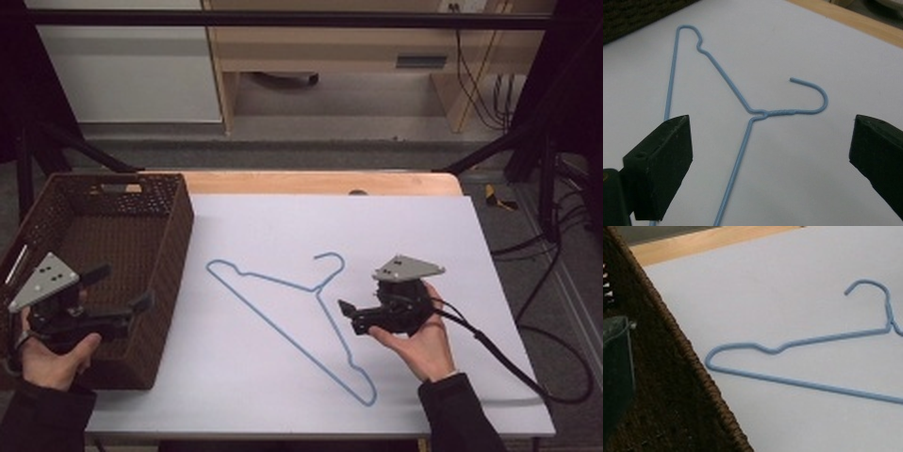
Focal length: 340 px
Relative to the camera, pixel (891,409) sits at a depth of 12.3 inches.
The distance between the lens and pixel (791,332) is 14.8 inches.
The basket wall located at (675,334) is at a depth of 7.7 inches.
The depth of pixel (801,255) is 19.5 inches.
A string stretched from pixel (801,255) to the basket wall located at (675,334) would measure 13.6 inches.
